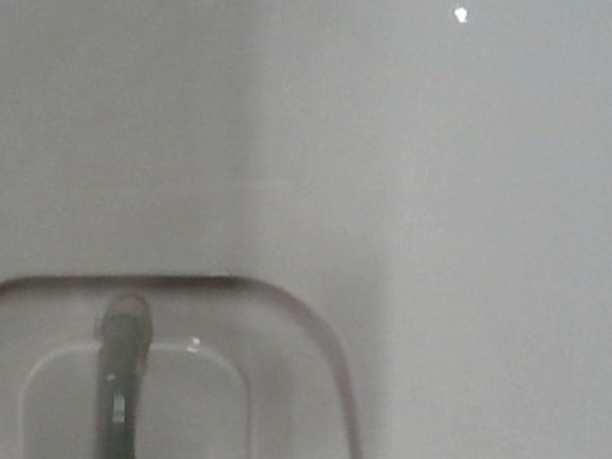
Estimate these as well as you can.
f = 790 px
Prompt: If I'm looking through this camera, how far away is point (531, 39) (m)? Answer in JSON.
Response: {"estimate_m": 0.176}

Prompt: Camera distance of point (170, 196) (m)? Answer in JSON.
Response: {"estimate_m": 0.169}

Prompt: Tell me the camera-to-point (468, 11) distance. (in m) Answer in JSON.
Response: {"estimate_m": 0.174}

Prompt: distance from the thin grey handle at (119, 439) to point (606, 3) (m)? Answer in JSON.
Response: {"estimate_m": 0.135}

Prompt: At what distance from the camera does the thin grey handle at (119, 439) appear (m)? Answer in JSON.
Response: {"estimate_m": 0.162}

